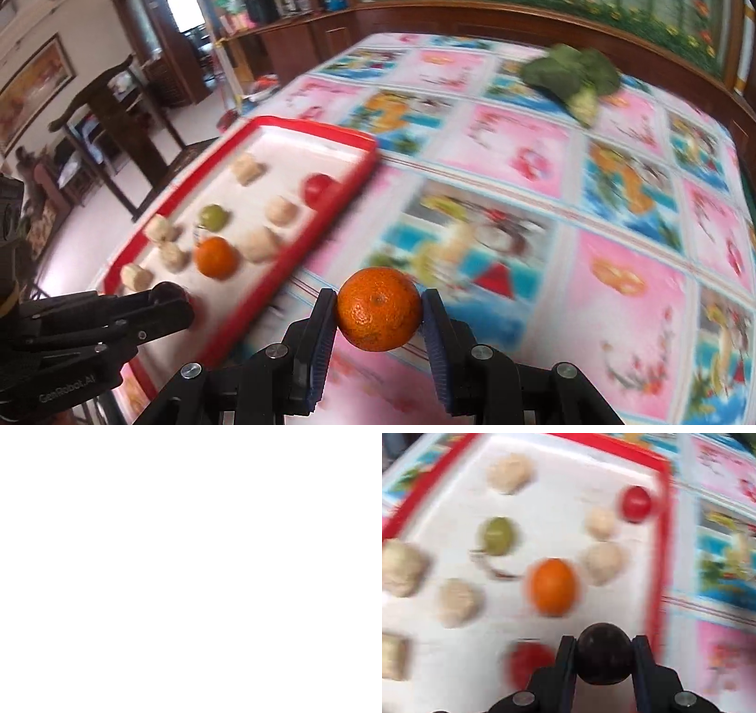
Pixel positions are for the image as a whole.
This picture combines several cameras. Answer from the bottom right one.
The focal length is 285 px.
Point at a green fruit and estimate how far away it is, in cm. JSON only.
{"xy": [498, 535], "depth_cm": 18.4}
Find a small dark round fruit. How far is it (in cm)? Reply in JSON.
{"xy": [604, 652], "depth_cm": 10.5}
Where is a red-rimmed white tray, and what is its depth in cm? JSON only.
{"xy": [655, 548], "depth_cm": 22.0}
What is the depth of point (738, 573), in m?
0.25
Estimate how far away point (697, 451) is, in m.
0.35
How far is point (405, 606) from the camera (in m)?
0.16
